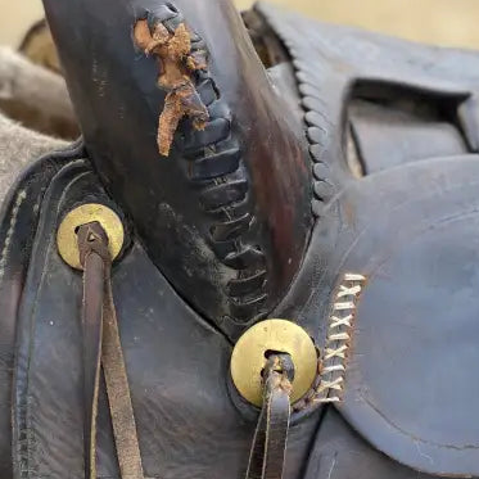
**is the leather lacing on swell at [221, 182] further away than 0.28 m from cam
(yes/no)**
yes

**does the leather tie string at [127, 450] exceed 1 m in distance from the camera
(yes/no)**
no

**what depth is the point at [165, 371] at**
about 0.573 m

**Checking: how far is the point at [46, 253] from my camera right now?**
about 0.576 m

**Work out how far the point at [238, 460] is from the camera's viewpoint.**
about 0.578 m

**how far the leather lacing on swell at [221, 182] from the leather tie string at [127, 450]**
about 0.127 m

